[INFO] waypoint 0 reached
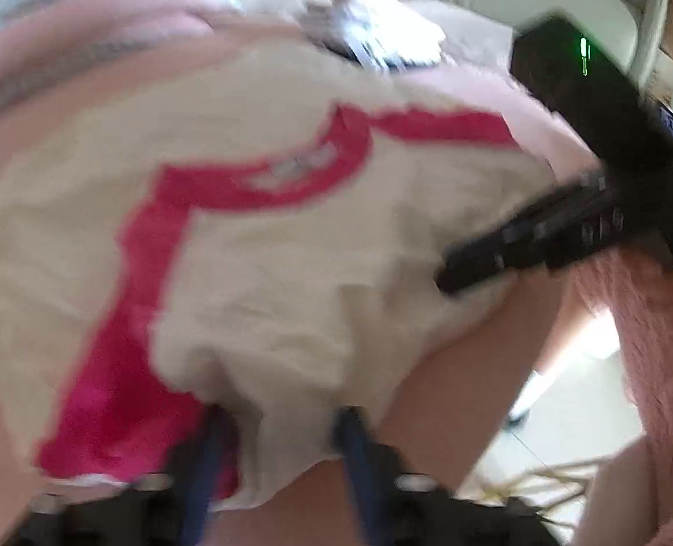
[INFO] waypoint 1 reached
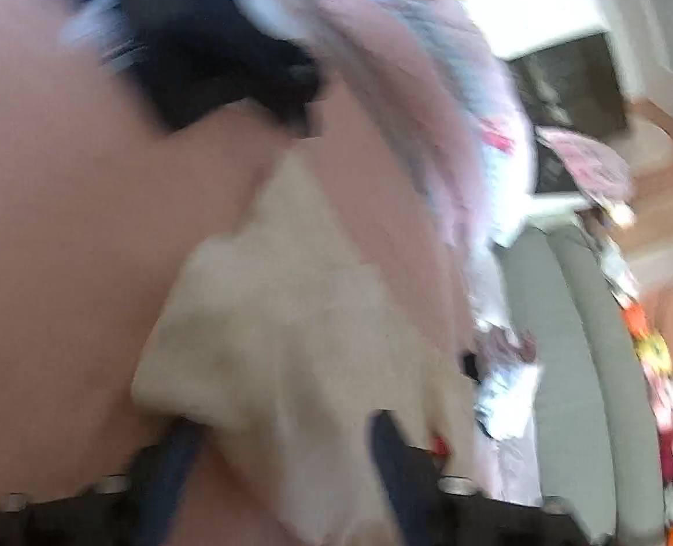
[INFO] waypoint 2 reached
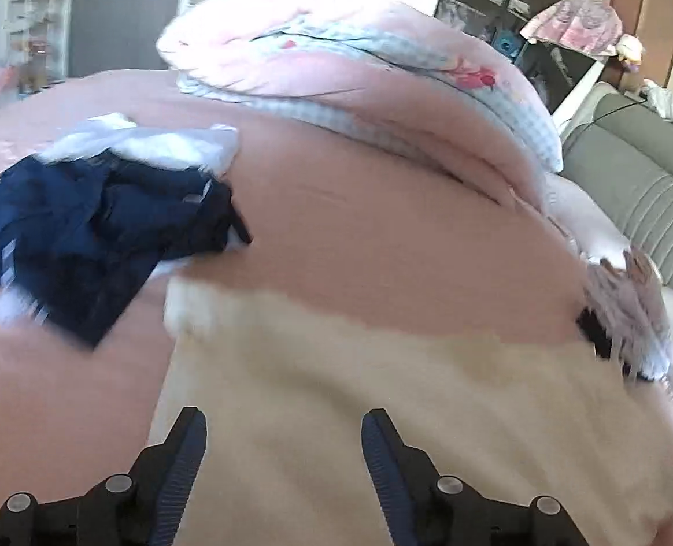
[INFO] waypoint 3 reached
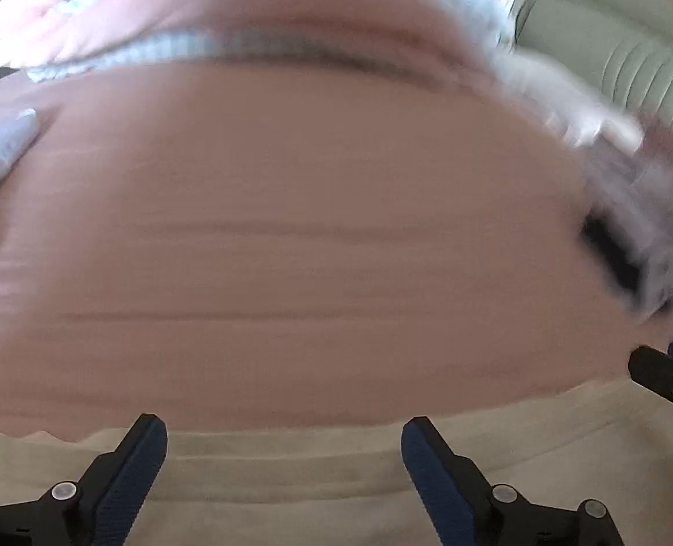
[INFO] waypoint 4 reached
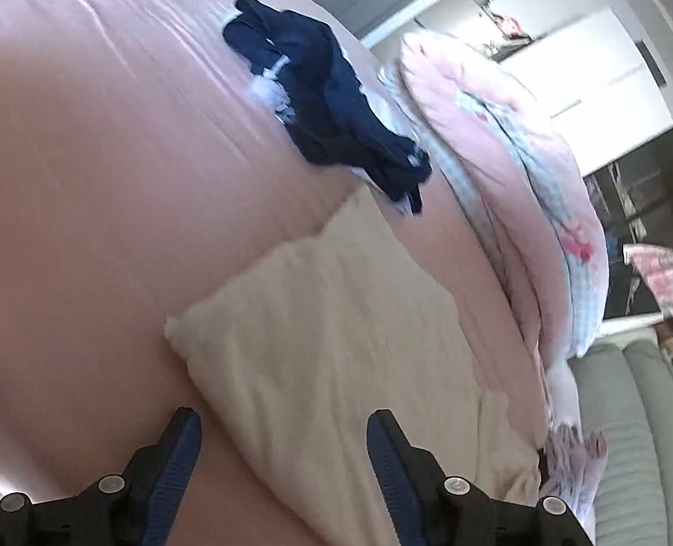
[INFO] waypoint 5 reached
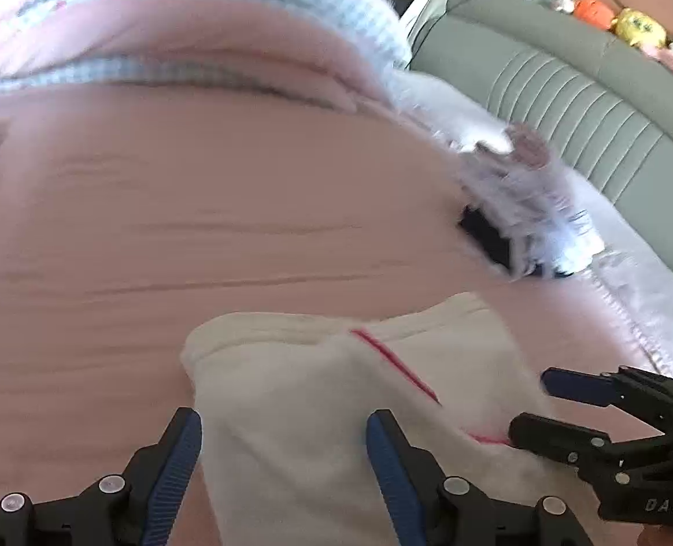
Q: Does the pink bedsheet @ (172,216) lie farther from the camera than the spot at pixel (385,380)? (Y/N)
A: Y.
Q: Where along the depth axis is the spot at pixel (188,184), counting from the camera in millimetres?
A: Approx. 307 millimeters.
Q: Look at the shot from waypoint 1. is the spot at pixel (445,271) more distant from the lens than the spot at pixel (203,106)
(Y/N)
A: Y.
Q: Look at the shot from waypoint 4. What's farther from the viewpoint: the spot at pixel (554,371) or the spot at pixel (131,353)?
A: The spot at pixel (554,371).
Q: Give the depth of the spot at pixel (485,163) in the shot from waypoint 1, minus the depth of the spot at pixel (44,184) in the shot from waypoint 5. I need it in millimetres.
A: 528 millimeters.
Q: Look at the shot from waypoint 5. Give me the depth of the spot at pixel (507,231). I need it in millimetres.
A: Approx. 397 millimeters.
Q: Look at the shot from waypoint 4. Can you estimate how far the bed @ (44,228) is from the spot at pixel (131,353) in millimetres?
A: Approx. 63 millimeters.
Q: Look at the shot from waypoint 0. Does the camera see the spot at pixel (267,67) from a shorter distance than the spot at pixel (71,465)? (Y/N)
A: N.
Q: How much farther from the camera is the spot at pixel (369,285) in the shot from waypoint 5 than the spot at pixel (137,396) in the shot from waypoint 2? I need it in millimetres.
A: 110 millimeters.
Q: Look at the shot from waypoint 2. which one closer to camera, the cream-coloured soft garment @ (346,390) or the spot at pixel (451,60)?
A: The cream-coloured soft garment @ (346,390).
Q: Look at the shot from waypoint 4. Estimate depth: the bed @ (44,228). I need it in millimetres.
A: Approx. 103 millimeters.
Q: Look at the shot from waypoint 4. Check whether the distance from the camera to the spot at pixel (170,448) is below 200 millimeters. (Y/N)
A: Y.
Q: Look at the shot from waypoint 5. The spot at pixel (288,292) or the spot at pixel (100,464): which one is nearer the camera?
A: The spot at pixel (100,464).
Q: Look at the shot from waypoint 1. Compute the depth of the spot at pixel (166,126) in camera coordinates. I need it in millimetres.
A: Approx. 167 millimeters.
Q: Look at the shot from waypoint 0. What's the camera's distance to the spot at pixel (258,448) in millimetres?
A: Approx. 120 millimeters.
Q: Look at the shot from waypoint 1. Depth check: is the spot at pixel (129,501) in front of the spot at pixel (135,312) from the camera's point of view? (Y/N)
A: Y.
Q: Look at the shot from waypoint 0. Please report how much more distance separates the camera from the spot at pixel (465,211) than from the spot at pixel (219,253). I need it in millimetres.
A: Approx. 62 millimeters.
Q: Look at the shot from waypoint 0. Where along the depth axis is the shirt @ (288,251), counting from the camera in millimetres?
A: Approx. 192 millimeters.
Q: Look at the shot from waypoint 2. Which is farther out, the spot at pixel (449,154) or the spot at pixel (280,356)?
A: The spot at pixel (449,154).
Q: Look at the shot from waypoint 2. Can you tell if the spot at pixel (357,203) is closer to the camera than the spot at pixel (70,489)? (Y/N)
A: N.
